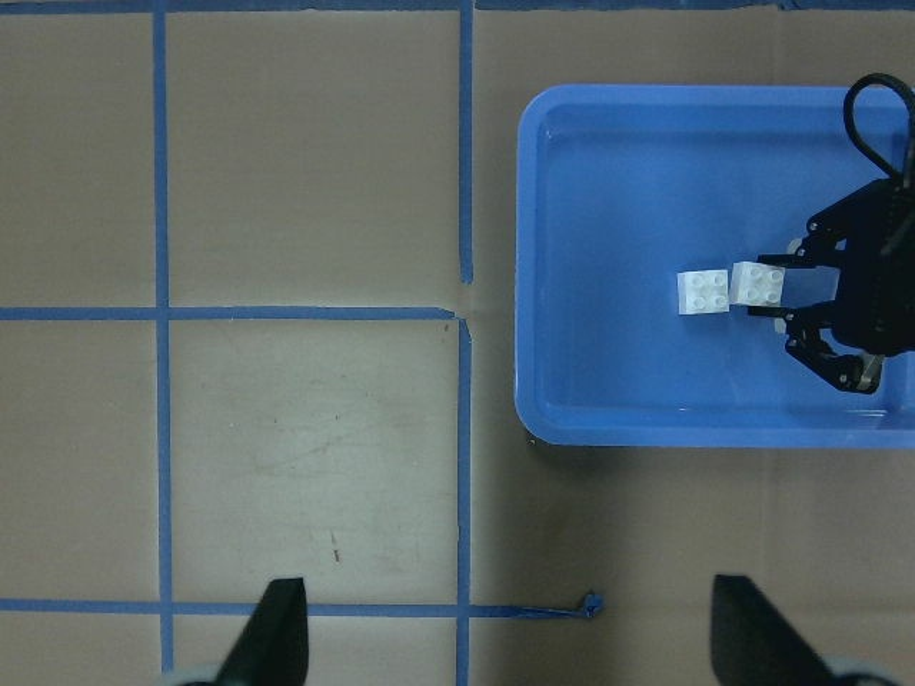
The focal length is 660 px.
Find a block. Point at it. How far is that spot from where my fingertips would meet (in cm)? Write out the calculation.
Where the fingertips would meet: at (512, 582), depth ~ 16.0 cm
Block: at (701, 289), depth ~ 50.1 cm
Forward = object depth - fingertip depth = 50.1 - 16.0 = 34.1 cm
Right of the fingertips ~ 16.8 cm
Down from the fingertips ~ -9.8 cm
Distance = sqrt(forward**2 + right**2 + down**2) = sqrt(34.1**2 + 16.8**2 + (-9.8)**2) = 39.3 cm
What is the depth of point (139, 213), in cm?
52.8
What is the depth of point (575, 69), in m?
0.515
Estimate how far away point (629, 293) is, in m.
0.522
